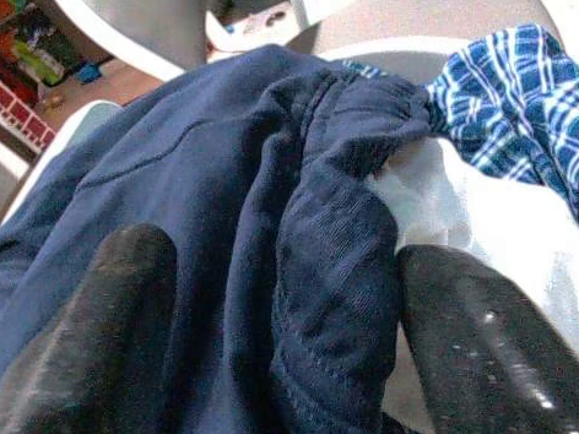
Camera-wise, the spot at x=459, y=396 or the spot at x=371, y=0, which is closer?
The spot at x=459, y=396

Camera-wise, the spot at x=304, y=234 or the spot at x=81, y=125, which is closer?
The spot at x=304, y=234

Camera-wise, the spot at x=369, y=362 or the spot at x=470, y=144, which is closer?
The spot at x=369, y=362

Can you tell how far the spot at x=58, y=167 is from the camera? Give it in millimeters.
224 millimeters

